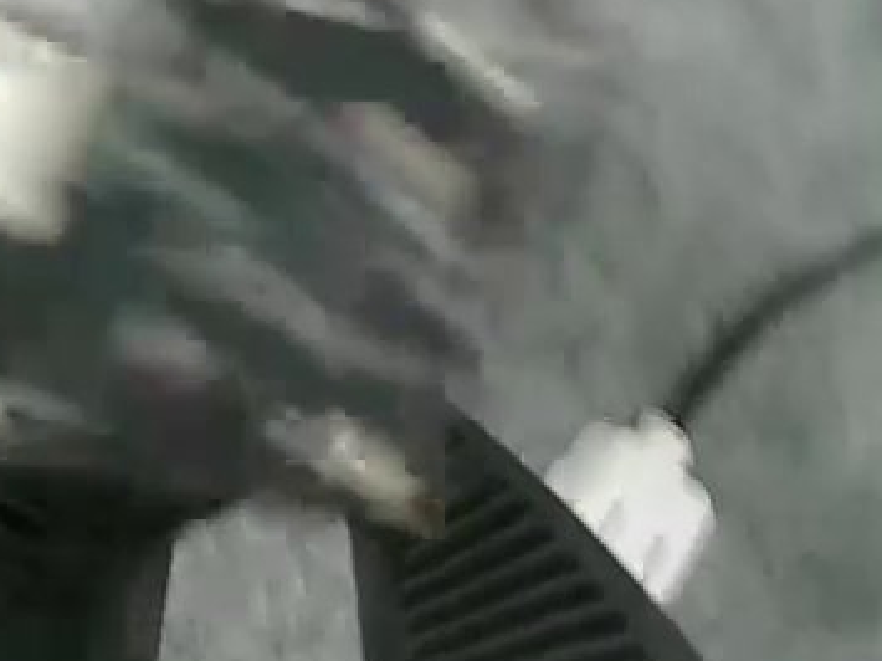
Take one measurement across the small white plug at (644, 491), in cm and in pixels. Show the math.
True span: about 3.9 cm
Endpoints: (587, 428), (700, 551)
Span in pixels = sqrt((700 - 587)^2 + (551 - 428)^2) = 167 px
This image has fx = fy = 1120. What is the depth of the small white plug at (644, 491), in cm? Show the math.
Distance from the camera = focal length * true span / span in pixels = 1120 * 3.9 / 167 = 26.2 cm
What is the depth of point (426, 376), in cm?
10.9
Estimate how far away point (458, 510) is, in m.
0.101
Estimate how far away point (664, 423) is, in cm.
25.5
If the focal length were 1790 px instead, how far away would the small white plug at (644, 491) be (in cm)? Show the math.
Distance from the camera = focal length * true span / span in pixels = 1790 * 3.9 / 167 = 41.8 cm
